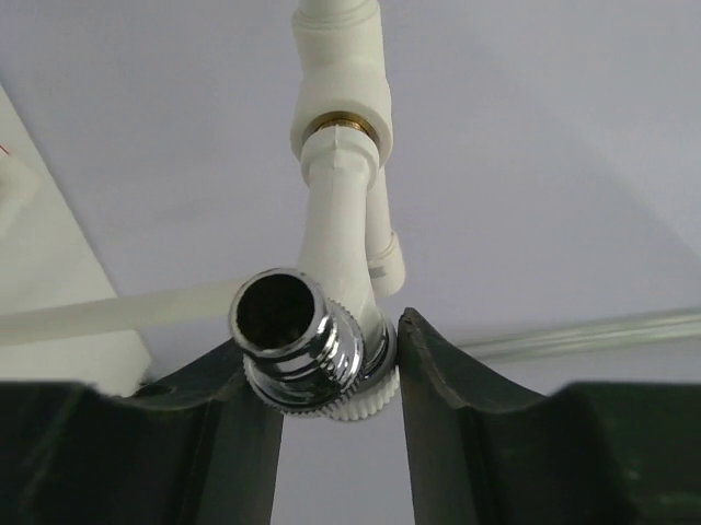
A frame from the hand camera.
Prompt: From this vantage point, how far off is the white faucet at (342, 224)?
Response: 0.127m

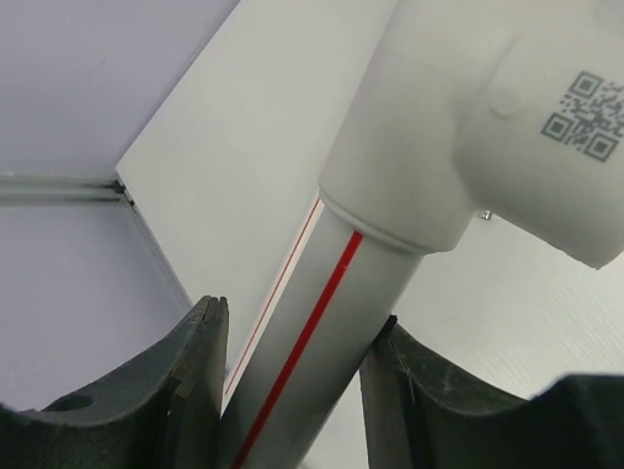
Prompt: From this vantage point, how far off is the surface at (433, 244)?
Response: 0.104m

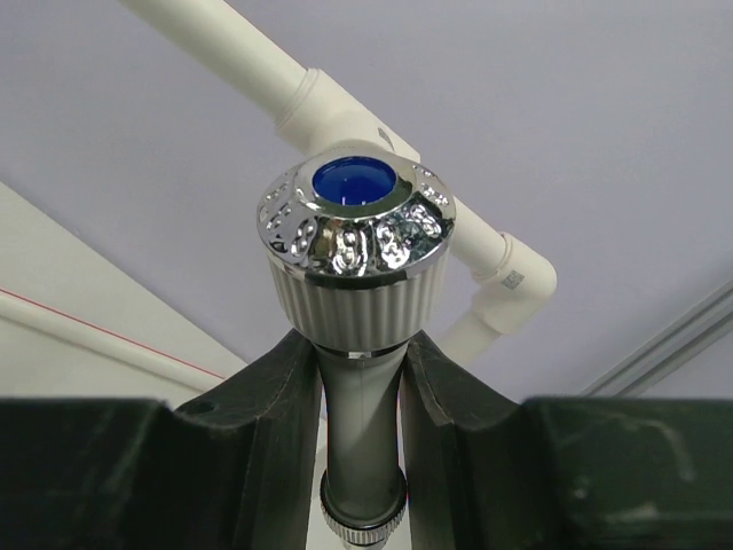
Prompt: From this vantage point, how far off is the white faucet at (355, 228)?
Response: 0.078m

